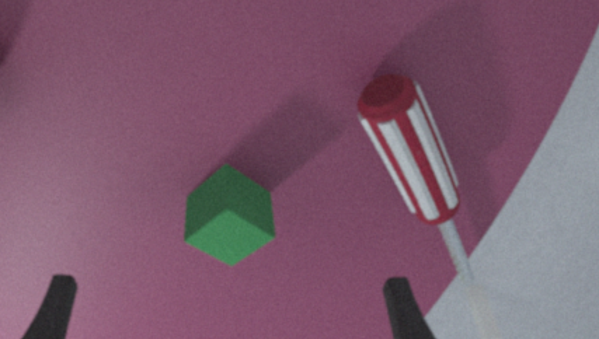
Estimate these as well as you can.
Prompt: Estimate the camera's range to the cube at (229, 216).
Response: About 16.8 cm

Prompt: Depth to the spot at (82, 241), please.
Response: About 20.7 cm

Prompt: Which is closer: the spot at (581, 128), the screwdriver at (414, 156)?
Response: The screwdriver at (414, 156)

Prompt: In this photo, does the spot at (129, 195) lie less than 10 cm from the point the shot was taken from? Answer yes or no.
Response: No

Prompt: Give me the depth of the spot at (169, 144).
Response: About 17.4 cm

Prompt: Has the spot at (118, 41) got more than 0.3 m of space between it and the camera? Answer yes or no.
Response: No

